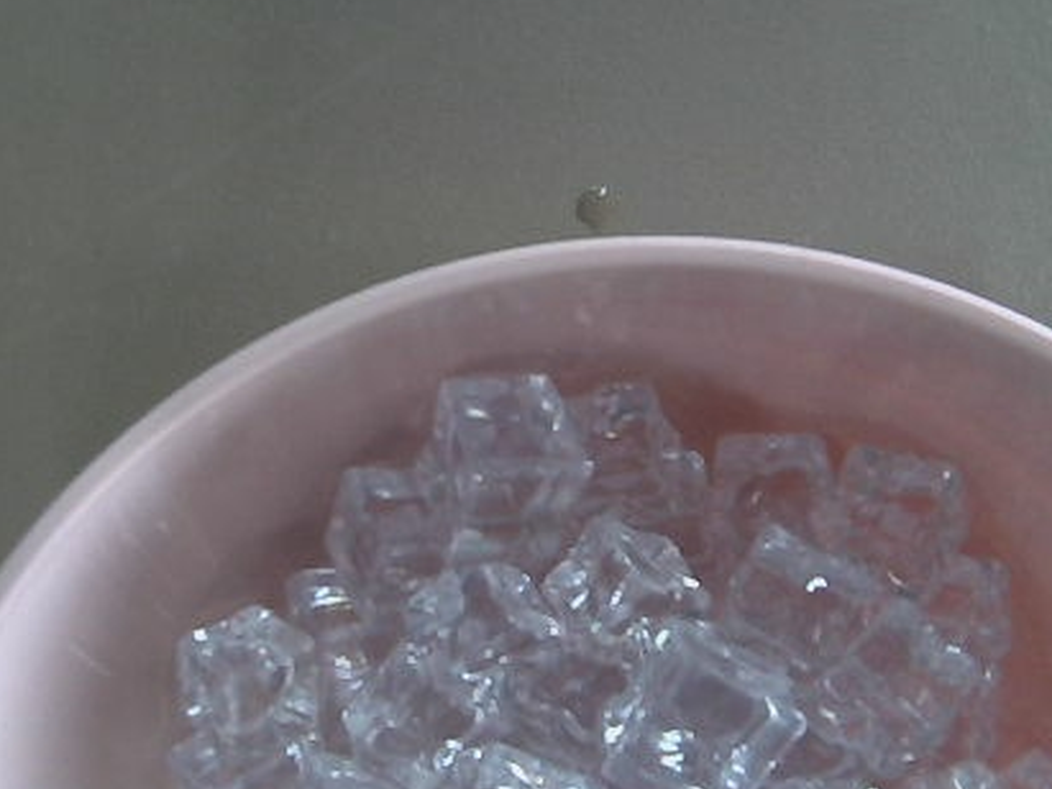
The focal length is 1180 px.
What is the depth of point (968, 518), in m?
0.195
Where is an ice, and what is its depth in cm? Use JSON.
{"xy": [702, 723], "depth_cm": 19.6}
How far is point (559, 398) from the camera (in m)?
0.197
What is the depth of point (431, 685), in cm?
20.1
